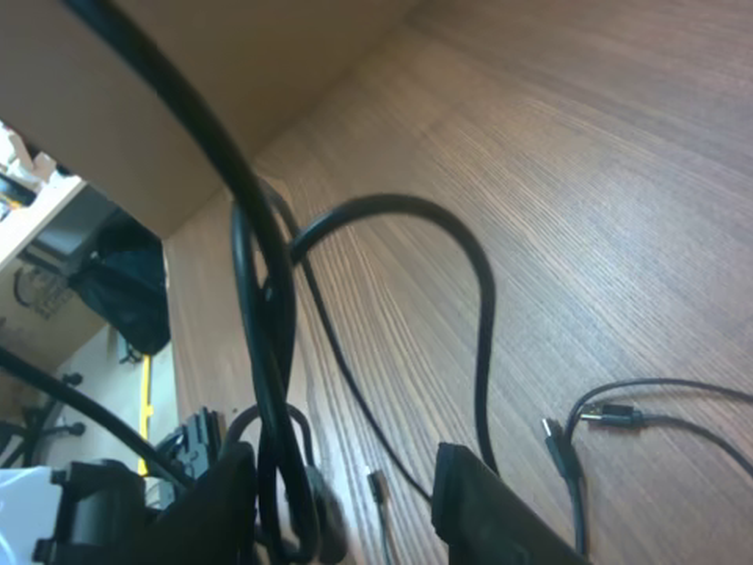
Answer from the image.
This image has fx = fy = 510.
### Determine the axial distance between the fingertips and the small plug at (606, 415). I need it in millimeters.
187 mm.

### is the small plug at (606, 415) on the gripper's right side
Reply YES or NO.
YES.

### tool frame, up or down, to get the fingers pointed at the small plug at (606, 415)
Down.

